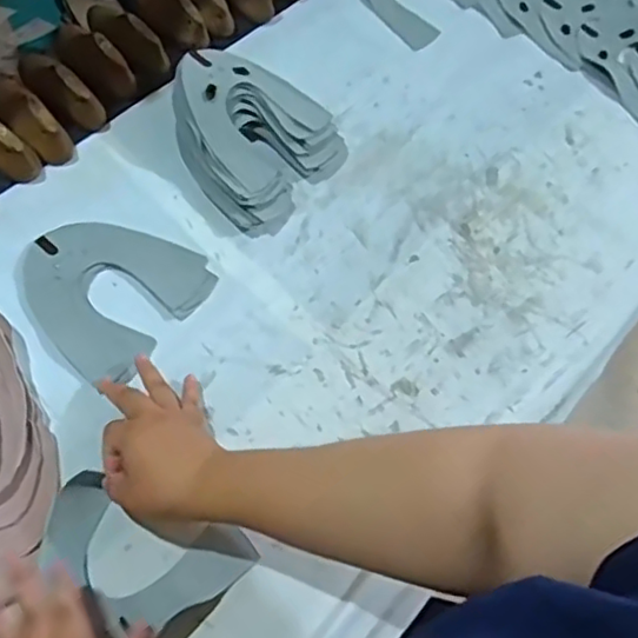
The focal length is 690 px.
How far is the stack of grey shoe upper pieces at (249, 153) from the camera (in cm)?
77.4
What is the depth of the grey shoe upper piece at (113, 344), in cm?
70.9
